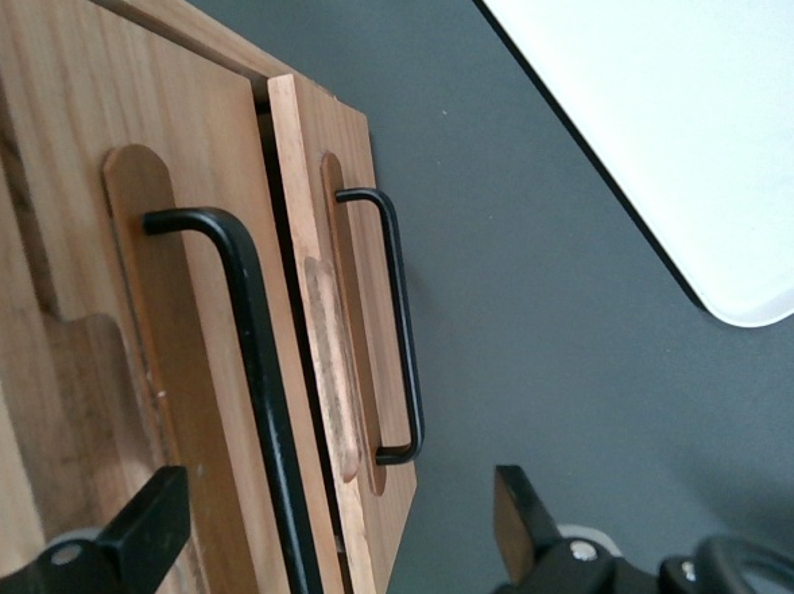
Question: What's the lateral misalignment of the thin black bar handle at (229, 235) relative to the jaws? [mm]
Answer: Left by 31 mm

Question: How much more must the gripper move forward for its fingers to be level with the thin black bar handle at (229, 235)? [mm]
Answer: About 7 mm

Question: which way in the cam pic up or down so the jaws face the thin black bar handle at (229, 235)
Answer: Up

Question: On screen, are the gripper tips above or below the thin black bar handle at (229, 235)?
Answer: Below

